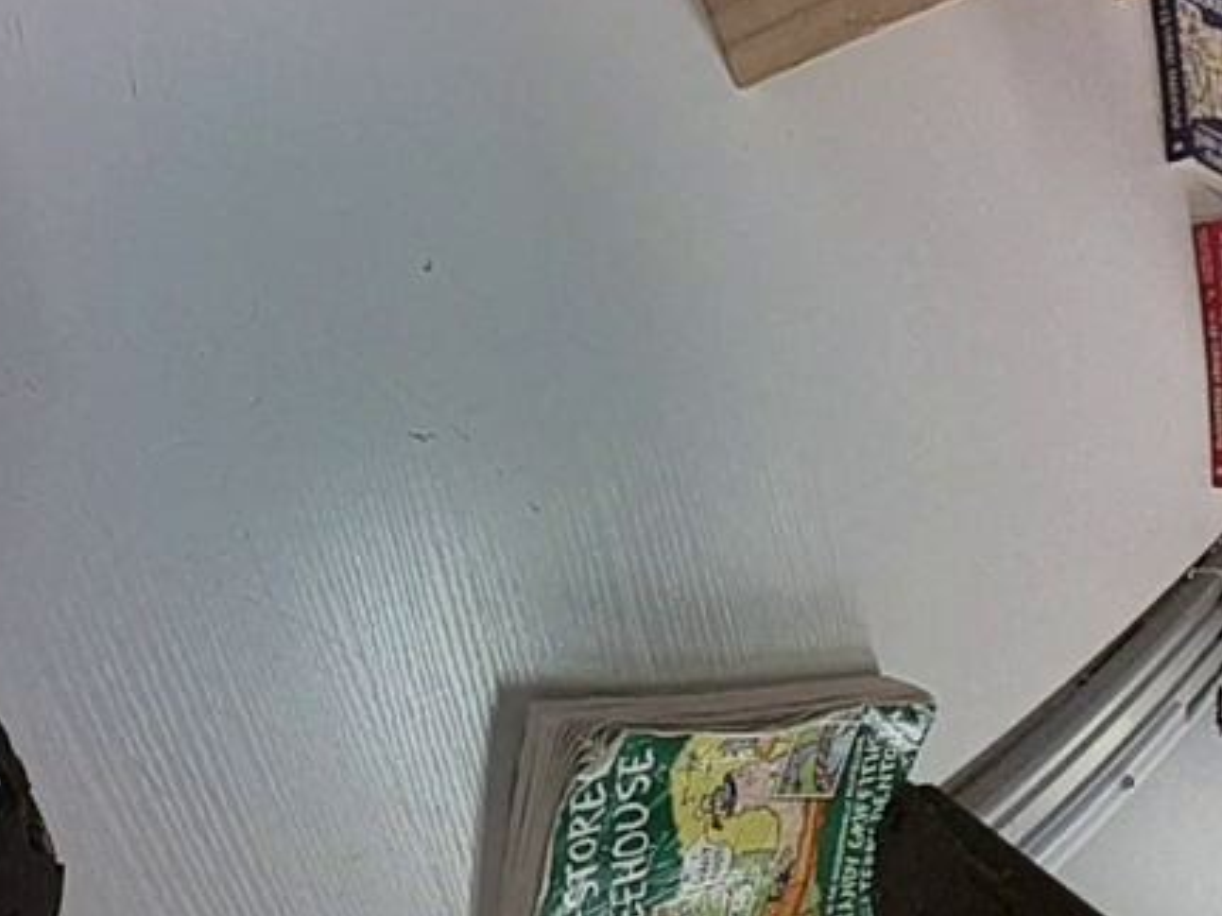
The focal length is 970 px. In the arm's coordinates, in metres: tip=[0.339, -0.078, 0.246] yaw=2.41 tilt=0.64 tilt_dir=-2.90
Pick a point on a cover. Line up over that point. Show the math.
Cover: at (710, 849)
Spot straight below the gripper: (201, 562)
Gap right in the image ≈ 0.194 m
Gap up in the image ≈ -0.129 m
Image right, in the arm's axes = (cos(yaw), sin(yaw)) = (cos(2.41), sin(2.41)) = (-0.744, 0.668)
Image up, in the arm's axes = (-sin(yaw), cos(yaw)) = (-0.668, -0.744)
Move = gap right × image right + gap up × image up = 0.194 × (-0.744, 0.668) + (-0.129) × (-0.668, -0.744) = (-0.058, 0.226) m
Goal = tip + move = (0.339, -0.078) + (-0.058, 0.226) = (0.281, 0.148) m
Length of the move = √((-0.058)² + 0.226²) = 0.233 m
Already lined up (within 0.02 m)? 0.233 ≥ 0.02, so no
